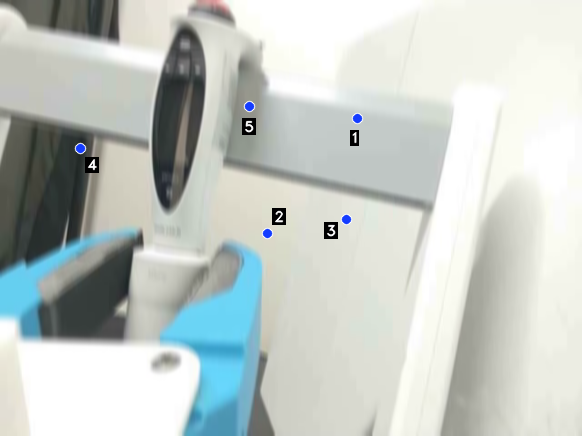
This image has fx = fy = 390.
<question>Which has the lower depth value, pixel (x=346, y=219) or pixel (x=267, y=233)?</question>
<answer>pixel (x=346, y=219)</answer>
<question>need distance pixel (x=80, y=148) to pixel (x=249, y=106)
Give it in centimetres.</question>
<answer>around 107.3 cm</answer>
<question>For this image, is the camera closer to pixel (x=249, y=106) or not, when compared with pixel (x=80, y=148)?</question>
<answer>yep</answer>
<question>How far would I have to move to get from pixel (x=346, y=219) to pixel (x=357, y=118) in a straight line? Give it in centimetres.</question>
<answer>around 18.3 cm</answer>
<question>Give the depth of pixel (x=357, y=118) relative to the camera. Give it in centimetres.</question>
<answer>around 19.0 cm</answer>
